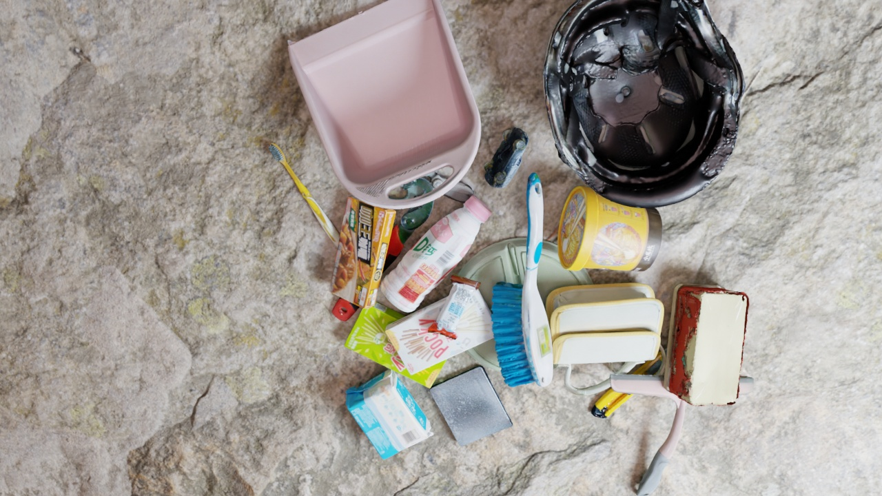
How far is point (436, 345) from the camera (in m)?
0.950
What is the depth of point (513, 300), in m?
0.864
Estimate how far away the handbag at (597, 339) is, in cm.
94.0
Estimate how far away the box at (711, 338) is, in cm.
91.6
